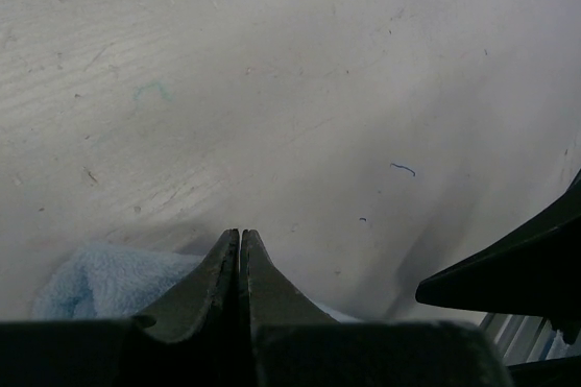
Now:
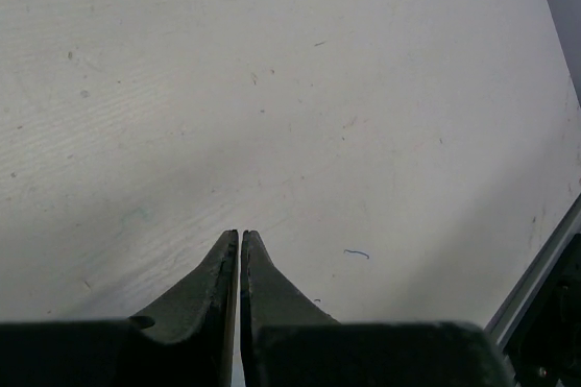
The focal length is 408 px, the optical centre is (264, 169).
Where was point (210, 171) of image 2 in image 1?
[244, 48]
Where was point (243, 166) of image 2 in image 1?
[282, 48]
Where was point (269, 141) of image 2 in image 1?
[311, 21]
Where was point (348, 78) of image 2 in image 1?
out of view
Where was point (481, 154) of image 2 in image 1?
[521, 74]
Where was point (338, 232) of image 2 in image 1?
[384, 141]
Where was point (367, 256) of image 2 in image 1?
[413, 172]
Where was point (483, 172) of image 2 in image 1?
[523, 94]
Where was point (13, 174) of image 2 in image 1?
out of view
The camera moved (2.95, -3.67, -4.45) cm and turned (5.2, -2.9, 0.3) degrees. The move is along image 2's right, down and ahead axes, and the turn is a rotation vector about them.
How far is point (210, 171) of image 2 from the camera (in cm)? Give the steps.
In image 1: (244, 48)
Lens distortion: small
Corrected for the turn = (244, 48) rotated by (-5.2, 2.9, -0.3) degrees = (264, 88)
Parallax in y = 88 - 171 = -83 px
Pixels from centre = 88 - 169 = -81 px
Depth = (focal length * move down - pixels from centre * move ahead) / parallax = (408 * (-3.67) - (-81) * (-4.45)) / (-83) = (-1497.36 - 360.45) / (-83) = -1857.81 / (-83) = 22.4 cm
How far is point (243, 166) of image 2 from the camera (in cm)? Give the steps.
In image 1: (282, 48)
Lens distortion: small
Corrected for the turn = (282, 48) rotated by (-5.2, 2.9, -0.3) degrees = (302, 87)
Parallax in y = 87 - 166 = -79 px
Pixels from centre = 87 - 169 = -82 px
Depth = (focal length * move down - pixels from centre * move ahead) / parallax = (408 * (-3.67) - (-82) * (-4.45)) / (-79) = (-1497.36 - 364.9) / (-79) = -1862.26 / (-79) = 23.6 cm
